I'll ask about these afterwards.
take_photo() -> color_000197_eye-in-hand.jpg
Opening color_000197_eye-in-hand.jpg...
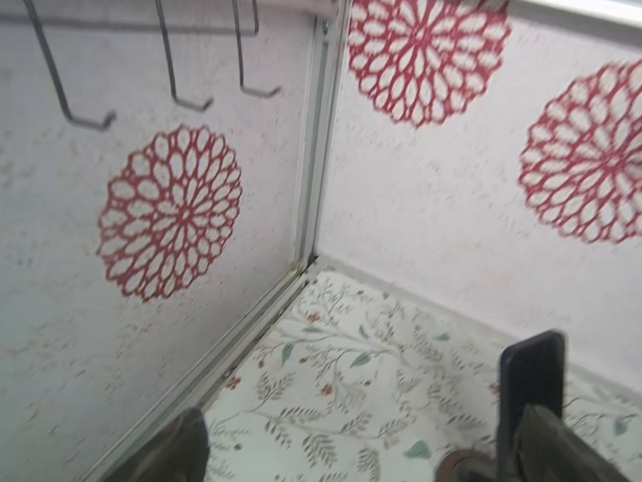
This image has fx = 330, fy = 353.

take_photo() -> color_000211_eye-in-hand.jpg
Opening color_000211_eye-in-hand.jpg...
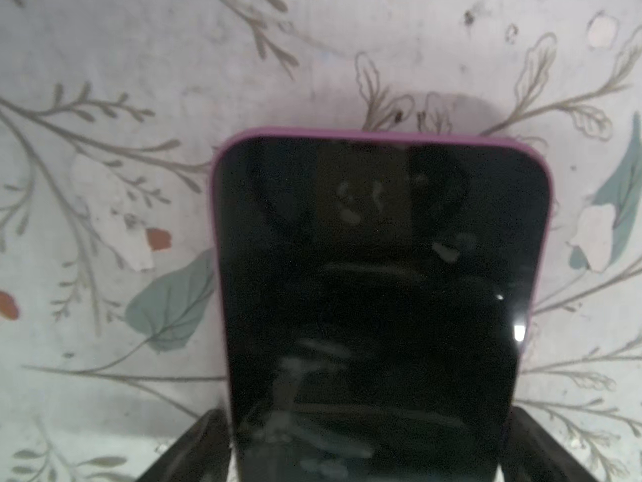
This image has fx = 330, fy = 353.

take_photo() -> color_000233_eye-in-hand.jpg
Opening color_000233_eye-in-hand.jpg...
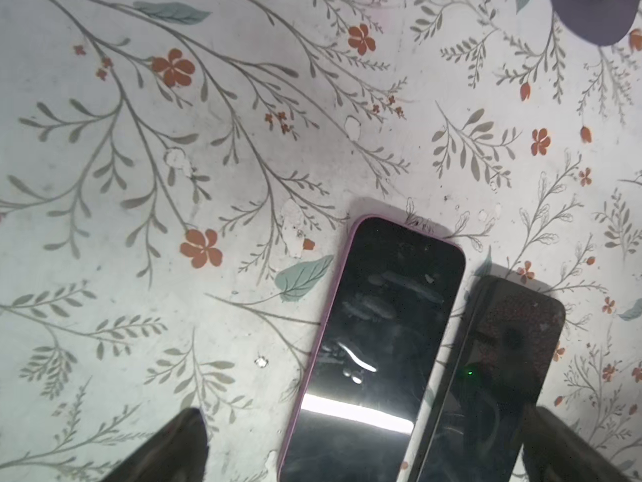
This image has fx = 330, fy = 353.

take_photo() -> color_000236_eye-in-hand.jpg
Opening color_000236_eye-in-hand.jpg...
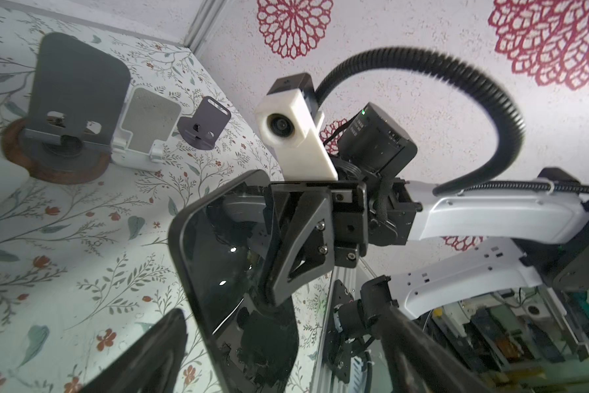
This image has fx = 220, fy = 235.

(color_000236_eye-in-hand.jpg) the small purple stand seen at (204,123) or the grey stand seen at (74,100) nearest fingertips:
The grey stand
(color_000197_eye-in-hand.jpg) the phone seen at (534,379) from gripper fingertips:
21 cm
